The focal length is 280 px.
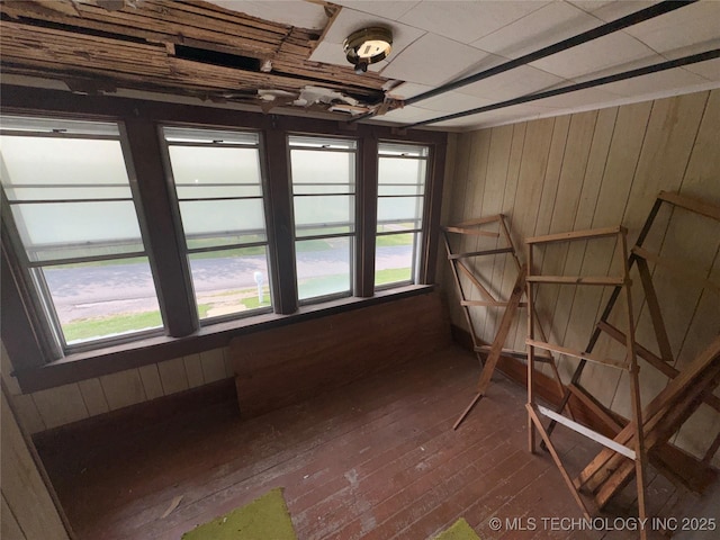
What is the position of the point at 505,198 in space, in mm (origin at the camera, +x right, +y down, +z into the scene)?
(1263, -619, 2410)

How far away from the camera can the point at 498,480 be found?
170 centimetres

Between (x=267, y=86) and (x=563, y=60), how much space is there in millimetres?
1341

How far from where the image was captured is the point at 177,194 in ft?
6.02

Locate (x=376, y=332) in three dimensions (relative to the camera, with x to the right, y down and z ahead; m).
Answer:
(0.16, 0.59, 2.65)

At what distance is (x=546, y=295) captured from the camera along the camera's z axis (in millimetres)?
2225

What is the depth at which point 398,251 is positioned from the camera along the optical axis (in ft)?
9.70

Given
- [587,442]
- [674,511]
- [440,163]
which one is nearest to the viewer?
[674,511]

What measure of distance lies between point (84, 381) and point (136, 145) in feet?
5.00

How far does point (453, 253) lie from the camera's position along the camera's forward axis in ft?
9.75

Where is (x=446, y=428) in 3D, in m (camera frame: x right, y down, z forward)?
(0.64, 1.18, 2.07)

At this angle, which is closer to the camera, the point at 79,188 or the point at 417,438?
the point at 79,188

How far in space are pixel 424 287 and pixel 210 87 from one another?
2416mm

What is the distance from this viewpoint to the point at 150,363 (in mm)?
1929

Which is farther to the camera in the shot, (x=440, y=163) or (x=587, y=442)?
(x=440, y=163)

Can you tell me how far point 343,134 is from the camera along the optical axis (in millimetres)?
2225

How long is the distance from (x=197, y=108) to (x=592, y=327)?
3023 millimetres

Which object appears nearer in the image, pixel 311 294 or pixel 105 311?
pixel 105 311

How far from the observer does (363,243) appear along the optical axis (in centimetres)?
258

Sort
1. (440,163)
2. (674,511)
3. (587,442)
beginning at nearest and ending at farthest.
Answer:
(674,511), (587,442), (440,163)

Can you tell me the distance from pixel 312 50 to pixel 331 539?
221 cm

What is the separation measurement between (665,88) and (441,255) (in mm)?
1933

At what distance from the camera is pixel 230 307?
223 centimetres
